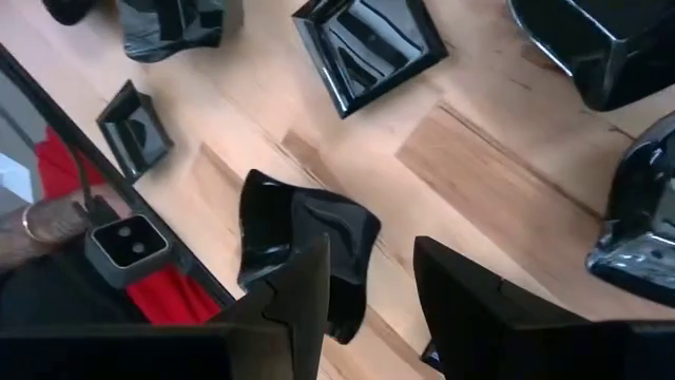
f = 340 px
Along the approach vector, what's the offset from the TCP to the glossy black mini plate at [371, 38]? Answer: 97 millimetres
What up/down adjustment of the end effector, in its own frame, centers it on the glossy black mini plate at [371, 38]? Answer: 67 millimetres up
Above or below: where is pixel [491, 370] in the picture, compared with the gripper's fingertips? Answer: below
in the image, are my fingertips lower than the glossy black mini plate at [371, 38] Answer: yes
